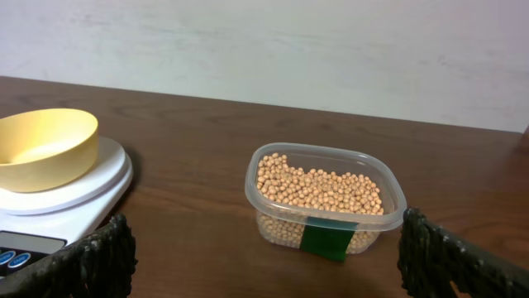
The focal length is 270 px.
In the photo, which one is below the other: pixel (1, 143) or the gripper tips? the gripper tips
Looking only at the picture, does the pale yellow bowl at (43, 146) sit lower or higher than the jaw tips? higher
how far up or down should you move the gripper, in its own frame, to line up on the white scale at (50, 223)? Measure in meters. 0.109 down
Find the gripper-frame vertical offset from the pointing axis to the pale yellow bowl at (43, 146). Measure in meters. 0.066 down
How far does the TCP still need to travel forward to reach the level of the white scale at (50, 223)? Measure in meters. 0.137
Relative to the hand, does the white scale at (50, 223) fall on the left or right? left
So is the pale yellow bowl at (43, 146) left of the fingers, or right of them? left
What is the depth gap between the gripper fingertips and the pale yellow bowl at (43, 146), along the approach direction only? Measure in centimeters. 23.0
